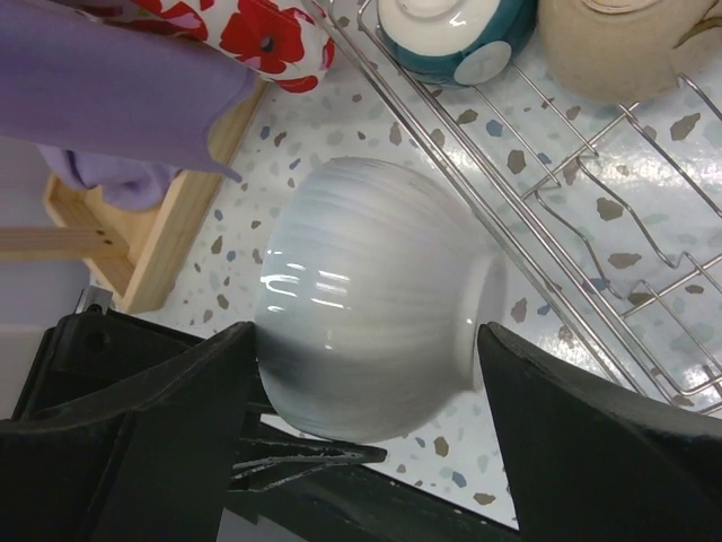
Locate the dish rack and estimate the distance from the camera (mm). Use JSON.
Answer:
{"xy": [570, 220], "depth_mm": 336}

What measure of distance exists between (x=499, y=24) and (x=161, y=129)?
23.8 cm

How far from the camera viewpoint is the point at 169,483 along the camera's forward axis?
0.280 ft

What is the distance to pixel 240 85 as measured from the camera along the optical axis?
1.133 feet

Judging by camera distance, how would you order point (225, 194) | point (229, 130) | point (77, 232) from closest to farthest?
point (229, 130)
point (225, 194)
point (77, 232)

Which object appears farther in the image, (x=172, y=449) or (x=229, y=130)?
(x=229, y=130)

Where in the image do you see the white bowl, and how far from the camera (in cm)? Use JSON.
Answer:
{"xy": [361, 306], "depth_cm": 13.3}

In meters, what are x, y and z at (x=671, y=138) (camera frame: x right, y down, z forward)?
(0.207, -0.095, 0.300)

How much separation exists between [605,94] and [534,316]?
0.550 feet

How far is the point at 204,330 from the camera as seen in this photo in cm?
55.2

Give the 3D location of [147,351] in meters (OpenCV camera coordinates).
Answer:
(-0.085, 0.028, 0.169)

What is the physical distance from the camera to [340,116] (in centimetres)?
42.8

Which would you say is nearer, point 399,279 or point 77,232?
point 399,279

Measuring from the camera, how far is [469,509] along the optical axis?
0.398m

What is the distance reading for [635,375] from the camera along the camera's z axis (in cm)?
32.5

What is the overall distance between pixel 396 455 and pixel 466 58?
351mm

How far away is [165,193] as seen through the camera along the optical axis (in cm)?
50.9

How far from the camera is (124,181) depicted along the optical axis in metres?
0.535

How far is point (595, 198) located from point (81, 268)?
0.712m
